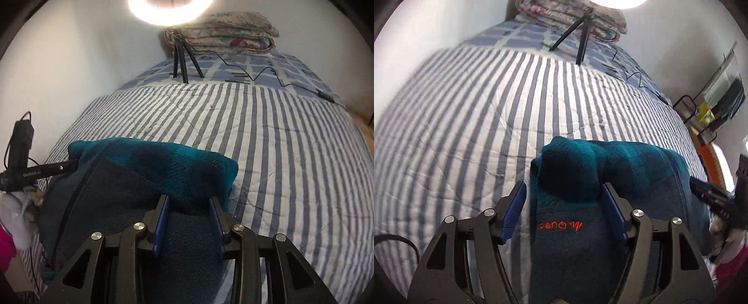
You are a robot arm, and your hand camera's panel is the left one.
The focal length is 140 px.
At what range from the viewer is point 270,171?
187 millimetres

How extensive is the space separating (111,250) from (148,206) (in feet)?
0.194

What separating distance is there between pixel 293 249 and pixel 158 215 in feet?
0.284

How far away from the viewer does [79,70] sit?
38.9cm

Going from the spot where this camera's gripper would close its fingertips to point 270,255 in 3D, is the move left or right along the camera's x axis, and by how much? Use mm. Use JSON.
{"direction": "right", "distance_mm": 46}

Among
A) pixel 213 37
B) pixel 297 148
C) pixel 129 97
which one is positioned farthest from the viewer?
pixel 213 37

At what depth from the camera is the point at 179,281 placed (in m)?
0.070

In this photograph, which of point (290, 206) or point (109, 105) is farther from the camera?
point (109, 105)

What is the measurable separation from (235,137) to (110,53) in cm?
70.2

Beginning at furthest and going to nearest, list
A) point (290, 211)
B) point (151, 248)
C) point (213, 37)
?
point (213, 37)
point (290, 211)
point (151, 248)

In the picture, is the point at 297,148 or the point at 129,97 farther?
the point at 129,97

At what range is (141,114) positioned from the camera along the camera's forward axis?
370 millimetres

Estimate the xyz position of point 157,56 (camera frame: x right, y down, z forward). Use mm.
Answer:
(-198, -689, 757)

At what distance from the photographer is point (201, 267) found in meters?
0.078

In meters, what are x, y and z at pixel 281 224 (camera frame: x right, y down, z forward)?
(0.114, 0.078, 0.136)

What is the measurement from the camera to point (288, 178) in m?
0.171

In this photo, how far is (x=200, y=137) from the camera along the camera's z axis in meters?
0.265

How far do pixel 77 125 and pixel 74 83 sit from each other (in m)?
0.185

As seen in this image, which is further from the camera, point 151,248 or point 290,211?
point 290,211

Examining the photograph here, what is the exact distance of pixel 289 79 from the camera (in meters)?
0.401

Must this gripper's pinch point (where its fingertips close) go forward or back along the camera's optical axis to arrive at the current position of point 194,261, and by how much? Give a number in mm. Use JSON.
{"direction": "back", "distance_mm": 49}

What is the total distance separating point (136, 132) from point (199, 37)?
0.853 m

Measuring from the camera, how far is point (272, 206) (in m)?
0.156

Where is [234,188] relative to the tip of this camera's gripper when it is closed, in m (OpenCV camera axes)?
(0.062, 0.002, 0.058)

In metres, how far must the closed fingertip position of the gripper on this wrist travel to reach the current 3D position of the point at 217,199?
0.026

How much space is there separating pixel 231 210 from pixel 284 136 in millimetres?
177

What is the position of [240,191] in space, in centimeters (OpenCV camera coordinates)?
(7.0, 4.2, 18.2)
